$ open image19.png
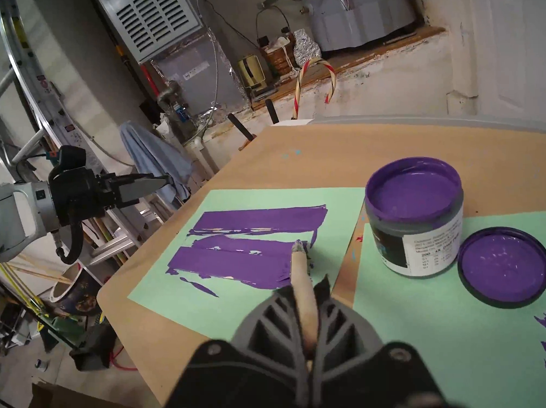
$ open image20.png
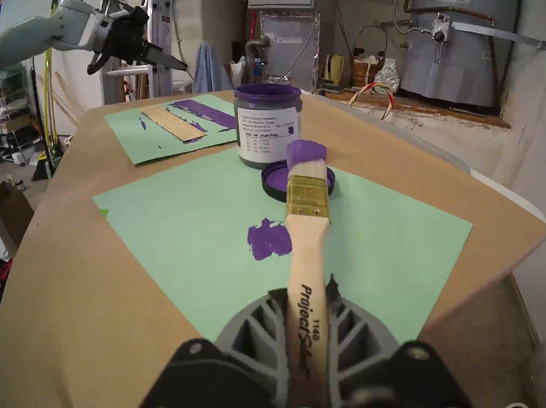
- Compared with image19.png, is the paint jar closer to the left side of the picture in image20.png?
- Yes.
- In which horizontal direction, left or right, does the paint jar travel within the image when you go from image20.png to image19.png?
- Right.
